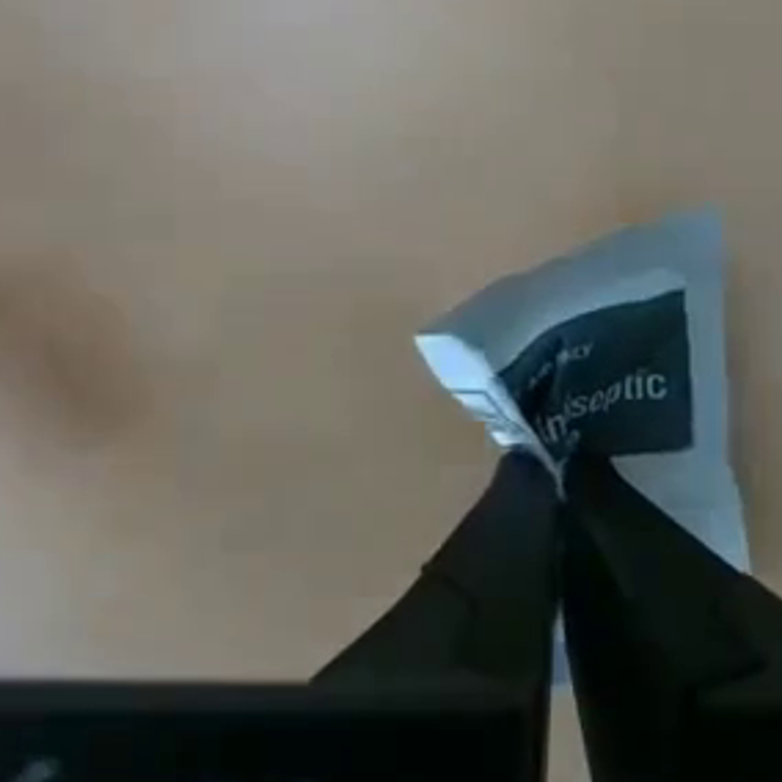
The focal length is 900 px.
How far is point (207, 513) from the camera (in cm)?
11.3
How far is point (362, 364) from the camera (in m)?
0.109
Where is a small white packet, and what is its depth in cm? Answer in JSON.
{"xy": [574, 356], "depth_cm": 10.4}
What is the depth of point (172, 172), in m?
0.106
